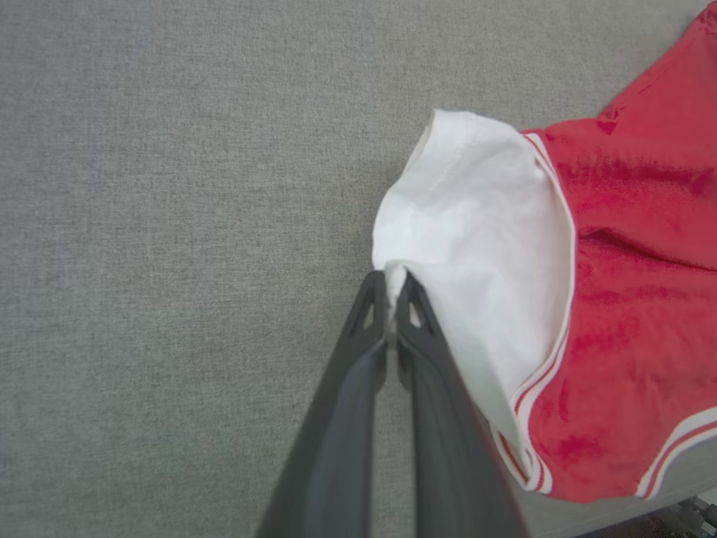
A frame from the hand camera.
viewer distance to the point at (190, 85): 0.171 meters
straight-line distance the point at (586, 91) to the point at (140, 83): 0.252 meters
the point at (559, 155) / the point at (190, 85) distance: 0.189 meters
camera range to the point at (506, 185): 0.151 meters
the point at (615, 87) depth value: 0.224 meters
the point at (319, 362) distance from lens: 0.161 meters
d(the point at (319, 362), the point at (615, 87)): 0.254 meters
